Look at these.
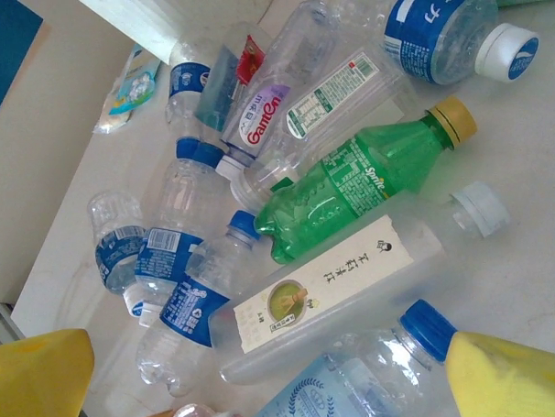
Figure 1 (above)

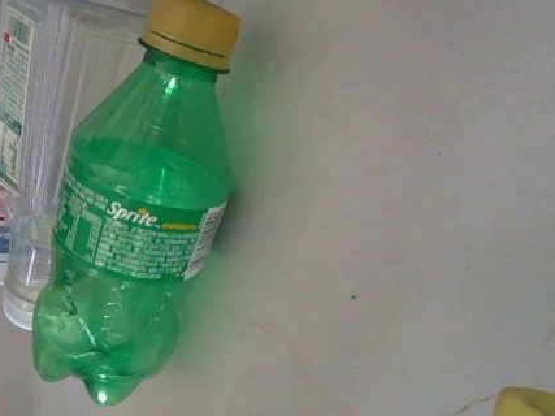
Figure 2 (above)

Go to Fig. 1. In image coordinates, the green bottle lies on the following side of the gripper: right.
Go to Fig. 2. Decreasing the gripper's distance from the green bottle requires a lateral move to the left.
